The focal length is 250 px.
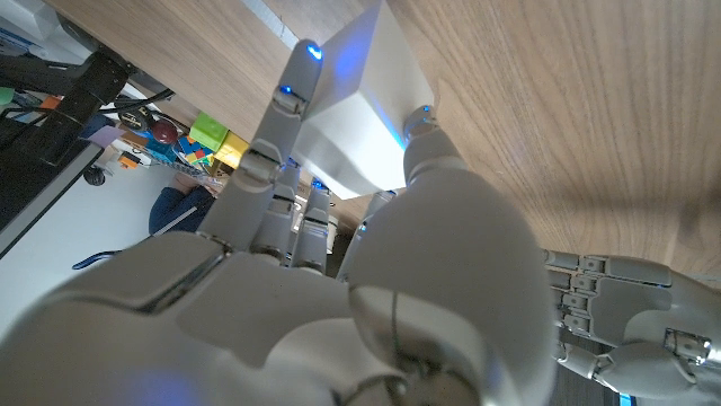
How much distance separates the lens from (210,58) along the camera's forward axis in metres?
0.296

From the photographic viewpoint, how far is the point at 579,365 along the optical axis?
264 millimetres

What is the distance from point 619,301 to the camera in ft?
0.843

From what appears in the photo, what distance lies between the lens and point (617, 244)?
0.370 m

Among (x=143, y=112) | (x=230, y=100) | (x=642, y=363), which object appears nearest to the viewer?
(x=642, y=363)

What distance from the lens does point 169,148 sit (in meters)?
0.674

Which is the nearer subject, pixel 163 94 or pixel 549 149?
pixel 549 149

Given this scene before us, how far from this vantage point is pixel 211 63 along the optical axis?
0.998 ft

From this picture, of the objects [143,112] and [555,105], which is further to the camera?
[143,112]

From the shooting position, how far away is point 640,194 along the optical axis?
270 millimetres

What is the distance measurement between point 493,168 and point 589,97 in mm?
117

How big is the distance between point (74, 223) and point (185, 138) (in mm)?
1665

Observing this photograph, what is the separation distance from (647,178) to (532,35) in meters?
0.202

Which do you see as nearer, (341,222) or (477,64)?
(477,64)

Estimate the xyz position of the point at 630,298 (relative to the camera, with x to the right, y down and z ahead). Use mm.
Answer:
(278, 83, 253)

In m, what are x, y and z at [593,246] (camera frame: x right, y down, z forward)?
(0.380, 0.055, 0.399)

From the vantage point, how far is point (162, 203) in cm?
121.3

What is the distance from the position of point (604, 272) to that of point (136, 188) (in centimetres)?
229.6

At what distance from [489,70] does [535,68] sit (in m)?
0.032

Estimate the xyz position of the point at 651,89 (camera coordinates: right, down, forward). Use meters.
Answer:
(0.213, -0.079, 0.180)

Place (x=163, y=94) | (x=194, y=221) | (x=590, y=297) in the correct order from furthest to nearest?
(x=194, y=221) → (x=163, y=94) → (x=590, y=297)

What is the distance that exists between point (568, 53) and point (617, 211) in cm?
24.0

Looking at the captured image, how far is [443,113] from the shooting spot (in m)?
0.259
